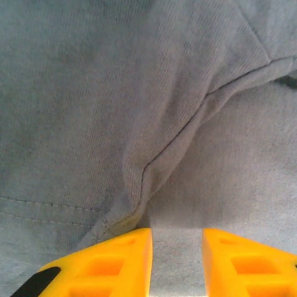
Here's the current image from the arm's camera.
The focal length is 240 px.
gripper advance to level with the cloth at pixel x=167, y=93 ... 1 centimeter
